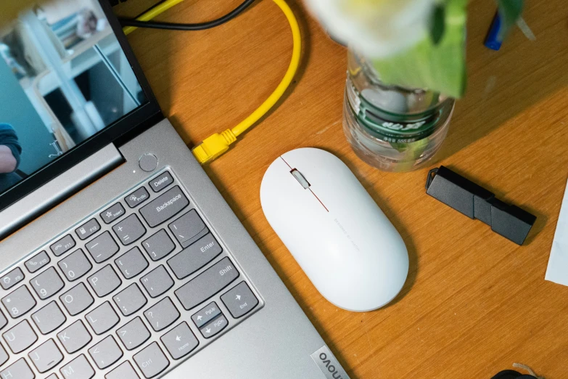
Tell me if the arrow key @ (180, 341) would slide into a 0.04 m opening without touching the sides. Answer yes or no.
Yes

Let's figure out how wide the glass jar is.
0.059 m

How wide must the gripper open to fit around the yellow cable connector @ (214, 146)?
0.013 m

